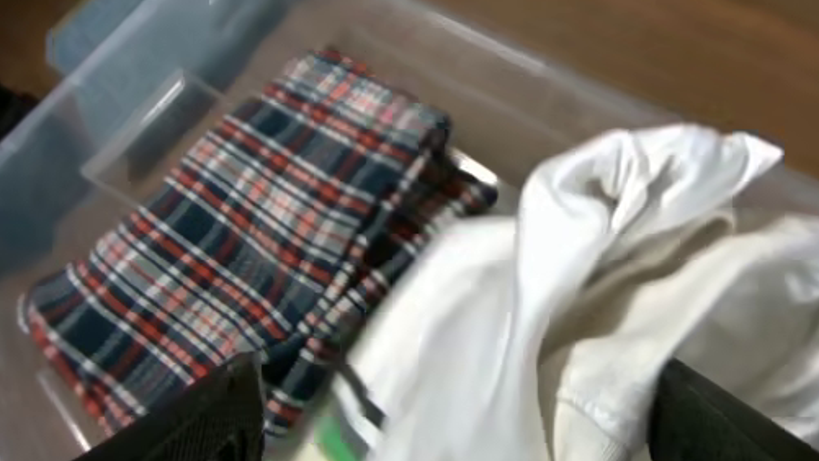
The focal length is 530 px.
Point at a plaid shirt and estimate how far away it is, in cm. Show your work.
Location: (254, 262)
Edges: (95, 416), (437, 111)
Apparent size = sqrt((437 - 95)**2 + (416 - 111)**2) = 458 px
Physical size ~ 22.7 cm
Distance from the camera = focal length * physical size / apparent size = 530 * 22.7 / 458 = 26.3 cm
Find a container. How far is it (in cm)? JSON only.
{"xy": [259, 2], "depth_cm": 34.5}
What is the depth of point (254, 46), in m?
0.36
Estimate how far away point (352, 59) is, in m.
0.33
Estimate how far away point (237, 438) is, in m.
0.08
